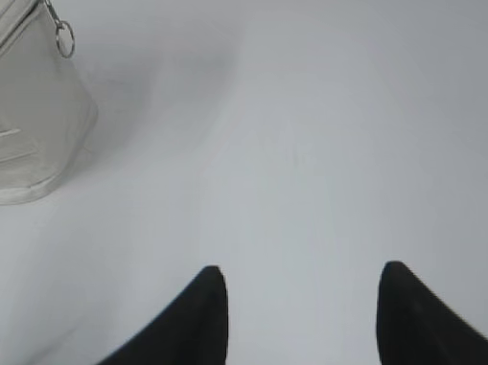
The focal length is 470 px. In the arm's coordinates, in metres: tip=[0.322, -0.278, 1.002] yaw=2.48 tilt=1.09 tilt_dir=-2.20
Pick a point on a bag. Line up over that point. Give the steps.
Bag: pixel (38, 118)
Spot straight below the gripper: below the picture
Error right in the picture ~ -0.214 m
Error up in the picture ~ 0.238 m
Picture right, in the arm's axes = (cos(yaw), sin(yaw)) = (cos(2.48), sin(2.48)) = (-0.789, 0.614)
Picture up, in the arm's axes = (-sin(yaw), cos(yaw)) = (-0.614, -0.789)
Move = error right * picture right + error up * picture up = -0.214 * (-0.789, 0.614) + 0.238 * (-0.614, -0.789) = (0.023, -0.319) m
New position = tip + move = (0.322, -0.278) + (0.023, -0.319) = (0.345, -0.597) m
Length of the move = sqrt(0.023**2 + (-0.319)**2) = 0.320 m
Lined up before the move (within 0.02 m)? 0.320 >= 0.02, so no
